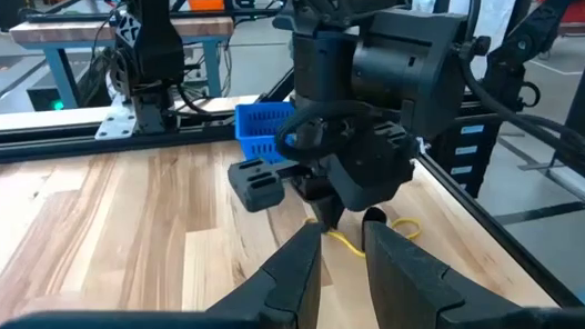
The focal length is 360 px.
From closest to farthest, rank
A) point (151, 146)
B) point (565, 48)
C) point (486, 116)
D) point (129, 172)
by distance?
point (129, 172) → point (151, 146) → point (486, 116) → point (565, 48)

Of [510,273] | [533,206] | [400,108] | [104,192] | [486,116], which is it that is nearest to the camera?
[400,108]

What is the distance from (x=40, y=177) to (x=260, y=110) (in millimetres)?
300

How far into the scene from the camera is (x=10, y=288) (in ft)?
1.07

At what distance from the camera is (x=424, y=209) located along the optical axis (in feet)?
1.33

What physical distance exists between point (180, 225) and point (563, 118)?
2946 millimetres

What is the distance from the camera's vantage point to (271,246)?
36.3 centimetres

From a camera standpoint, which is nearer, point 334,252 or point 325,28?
point 325,28

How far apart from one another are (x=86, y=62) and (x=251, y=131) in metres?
1.57

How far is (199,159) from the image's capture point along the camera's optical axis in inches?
20.25

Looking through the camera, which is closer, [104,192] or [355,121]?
[355,121]

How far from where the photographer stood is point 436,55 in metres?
0.21

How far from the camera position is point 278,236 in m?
0.37

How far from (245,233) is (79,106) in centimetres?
144.5

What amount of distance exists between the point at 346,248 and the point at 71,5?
6.353 ft

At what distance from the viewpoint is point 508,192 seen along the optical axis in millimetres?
1753

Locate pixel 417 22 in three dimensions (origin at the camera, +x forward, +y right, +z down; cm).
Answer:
(22.2, 7.8, -8.8)

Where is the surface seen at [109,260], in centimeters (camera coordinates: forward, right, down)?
(35.2, -17.5, 9.3)

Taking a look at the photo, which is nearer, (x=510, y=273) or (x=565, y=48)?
(x=510, y=273)

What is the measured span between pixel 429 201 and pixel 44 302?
39.4 centimetres

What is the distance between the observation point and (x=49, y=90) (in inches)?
70.08

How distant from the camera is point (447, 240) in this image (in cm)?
36.0

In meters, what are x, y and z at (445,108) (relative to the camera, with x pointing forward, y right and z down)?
(0.238, 0.104, -0.038)
